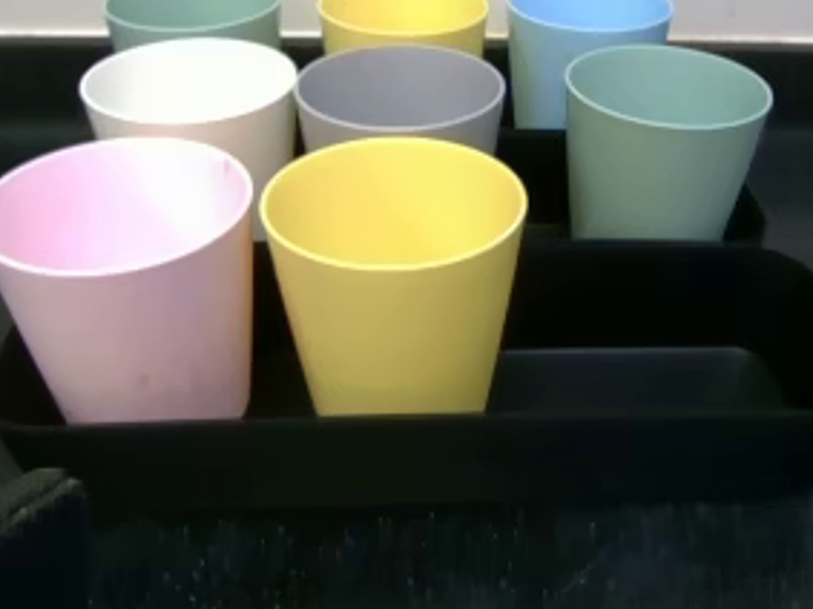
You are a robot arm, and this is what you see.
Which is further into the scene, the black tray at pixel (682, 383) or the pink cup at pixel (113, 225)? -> The black tray is farther.
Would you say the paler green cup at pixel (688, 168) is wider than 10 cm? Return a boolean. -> false
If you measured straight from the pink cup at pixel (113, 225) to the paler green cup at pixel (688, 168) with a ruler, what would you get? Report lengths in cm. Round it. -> I'd say 20 cm.
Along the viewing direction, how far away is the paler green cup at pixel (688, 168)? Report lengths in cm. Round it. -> Roughly 34 cm from the viewpoint.
